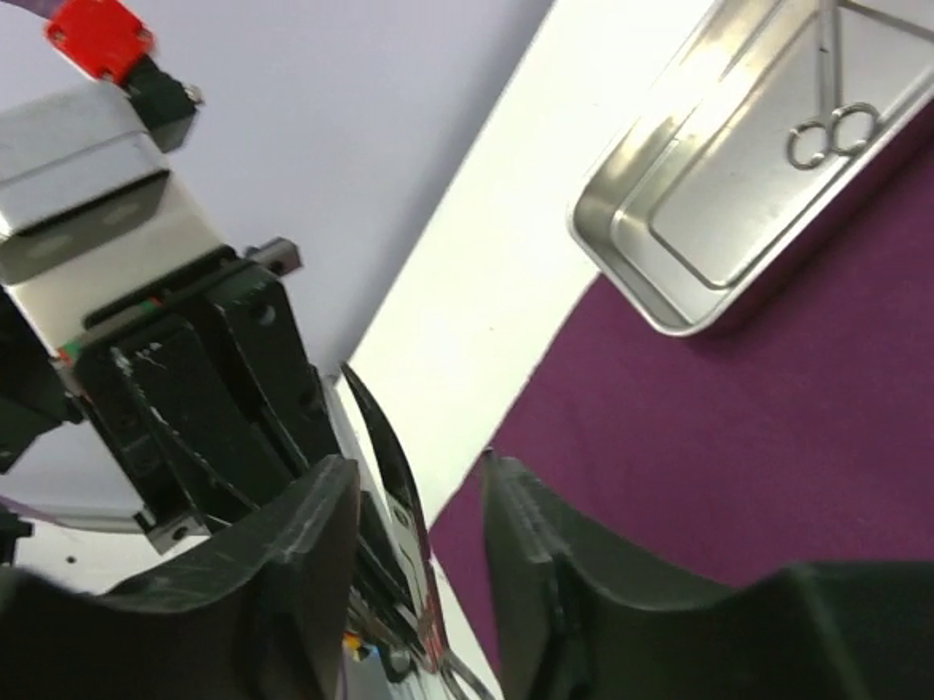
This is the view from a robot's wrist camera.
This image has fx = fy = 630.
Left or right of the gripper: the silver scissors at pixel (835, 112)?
Right for the silver scissors at pixel (835, 112).

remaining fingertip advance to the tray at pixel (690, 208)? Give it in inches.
Estimated 11.5 in.

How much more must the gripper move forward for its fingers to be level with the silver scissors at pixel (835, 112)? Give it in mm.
Around 275 mm forward.

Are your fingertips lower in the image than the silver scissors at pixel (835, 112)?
Yes.

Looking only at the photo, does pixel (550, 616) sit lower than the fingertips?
Yes.

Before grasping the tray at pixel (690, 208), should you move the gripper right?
Yes

